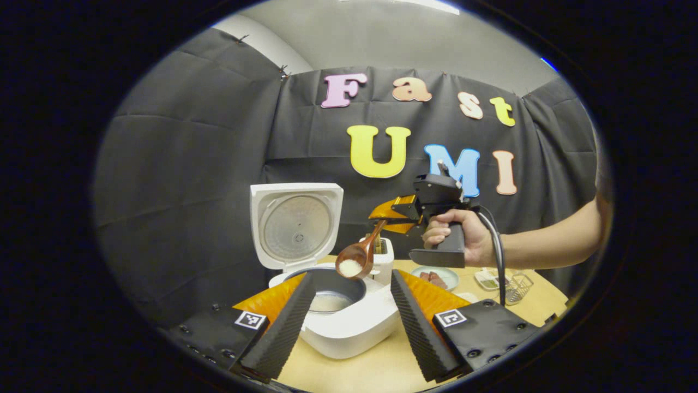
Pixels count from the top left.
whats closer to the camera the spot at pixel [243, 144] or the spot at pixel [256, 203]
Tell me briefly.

The spot at pixel [256, 203] is the nearer one.

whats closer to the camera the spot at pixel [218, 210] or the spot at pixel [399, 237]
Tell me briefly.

The spot at pixel [218, 210] is the nearer one.

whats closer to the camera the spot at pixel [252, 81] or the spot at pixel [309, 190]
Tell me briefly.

The spot at pixel [309, 190] is the nearer one.

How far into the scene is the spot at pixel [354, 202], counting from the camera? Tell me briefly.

967 mm, roughly.

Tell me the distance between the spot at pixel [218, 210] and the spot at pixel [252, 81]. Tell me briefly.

roughly 927 mm

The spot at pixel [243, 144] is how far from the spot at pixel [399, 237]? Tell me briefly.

Roughly 1086 mm in a straight line.

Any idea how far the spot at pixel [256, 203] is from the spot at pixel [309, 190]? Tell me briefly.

approx 134 mm

